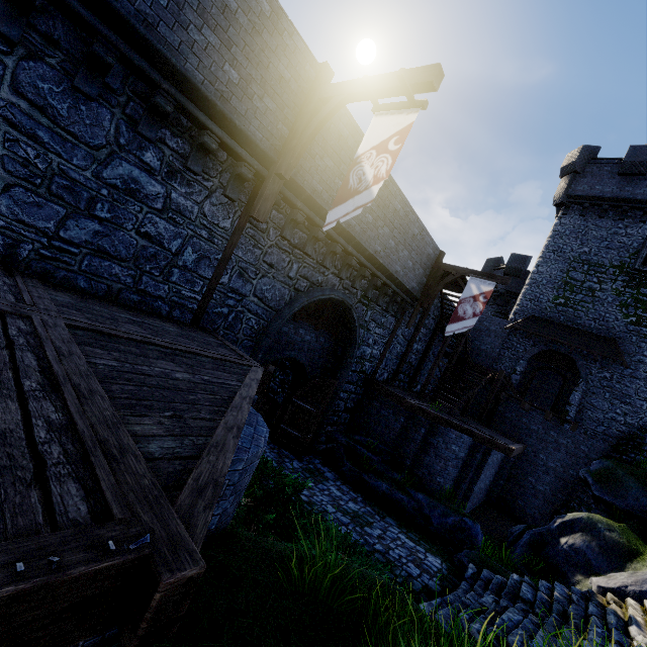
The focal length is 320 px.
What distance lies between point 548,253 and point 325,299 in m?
19.0

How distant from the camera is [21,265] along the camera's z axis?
5.54m

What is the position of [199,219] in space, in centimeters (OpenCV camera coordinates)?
(-284, -237, 741)

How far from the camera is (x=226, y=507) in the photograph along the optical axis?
384cm

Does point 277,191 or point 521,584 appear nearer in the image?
point 277,191

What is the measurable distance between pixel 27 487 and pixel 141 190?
20.4 ft

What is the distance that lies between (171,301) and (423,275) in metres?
11.2

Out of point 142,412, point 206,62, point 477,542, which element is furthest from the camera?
point 477,542

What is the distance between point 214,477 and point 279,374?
44.8 ft

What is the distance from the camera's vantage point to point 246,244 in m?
8.50

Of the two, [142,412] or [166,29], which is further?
[166,29]

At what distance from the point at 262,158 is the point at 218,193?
4.27 ft

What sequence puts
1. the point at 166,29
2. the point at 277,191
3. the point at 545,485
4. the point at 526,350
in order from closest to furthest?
1. the point at 166,29
2. the point at 277,191
3. the point at 545,485
4. the point at 526,350

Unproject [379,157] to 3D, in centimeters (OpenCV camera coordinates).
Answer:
(113, -335, 652)

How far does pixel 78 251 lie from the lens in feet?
19.8

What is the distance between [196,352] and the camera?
569cm

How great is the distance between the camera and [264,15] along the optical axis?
6.47 metres

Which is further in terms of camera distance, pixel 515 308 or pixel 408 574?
pixel 515 308

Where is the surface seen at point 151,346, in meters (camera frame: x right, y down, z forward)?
(-2.66, 0.35, 4.99)

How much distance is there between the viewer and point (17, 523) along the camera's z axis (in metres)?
1.49

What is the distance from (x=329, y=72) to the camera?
773 cm

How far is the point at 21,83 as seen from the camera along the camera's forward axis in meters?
4.87

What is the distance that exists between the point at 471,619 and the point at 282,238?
32.3 feet
